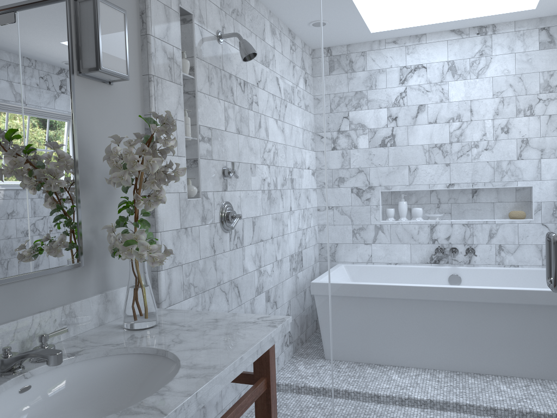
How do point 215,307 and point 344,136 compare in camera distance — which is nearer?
point 215,307

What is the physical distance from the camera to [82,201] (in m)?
1.66

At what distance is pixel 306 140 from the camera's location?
20.8 feet

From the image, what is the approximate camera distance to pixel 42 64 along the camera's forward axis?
147 cm

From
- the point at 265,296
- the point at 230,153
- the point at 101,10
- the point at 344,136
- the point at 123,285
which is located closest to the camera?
the point at 101,10

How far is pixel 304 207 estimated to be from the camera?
19.5 ft

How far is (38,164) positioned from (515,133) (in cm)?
547

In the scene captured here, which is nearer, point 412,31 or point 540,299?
point 540,299

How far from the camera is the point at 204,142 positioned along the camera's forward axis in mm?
5333

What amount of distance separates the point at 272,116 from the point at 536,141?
3.08m

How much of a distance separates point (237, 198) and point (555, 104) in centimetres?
382

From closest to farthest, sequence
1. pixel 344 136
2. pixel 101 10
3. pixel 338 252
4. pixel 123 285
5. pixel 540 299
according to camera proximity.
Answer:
1. pixel 101 10
2. pixel 123 285
3. pixel 540 299
4. pixel 338 252
5. pixel 344 136

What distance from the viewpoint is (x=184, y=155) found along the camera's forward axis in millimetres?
5210

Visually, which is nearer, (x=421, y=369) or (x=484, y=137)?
(x=421, y=369)

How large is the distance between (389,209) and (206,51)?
2.89 metres

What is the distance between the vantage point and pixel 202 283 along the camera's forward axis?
4.66m

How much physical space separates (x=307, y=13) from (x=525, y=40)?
2.73 metres

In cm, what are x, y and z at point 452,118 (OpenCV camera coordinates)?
(214, -110, 591)

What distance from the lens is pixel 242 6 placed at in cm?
614

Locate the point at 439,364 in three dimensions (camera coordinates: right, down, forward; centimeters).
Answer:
(146, 141, 438)

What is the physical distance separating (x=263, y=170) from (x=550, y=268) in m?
3.18

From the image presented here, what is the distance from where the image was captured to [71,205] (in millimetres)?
1571

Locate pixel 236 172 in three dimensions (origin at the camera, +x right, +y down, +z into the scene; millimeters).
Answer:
(-466, -400, 5332)
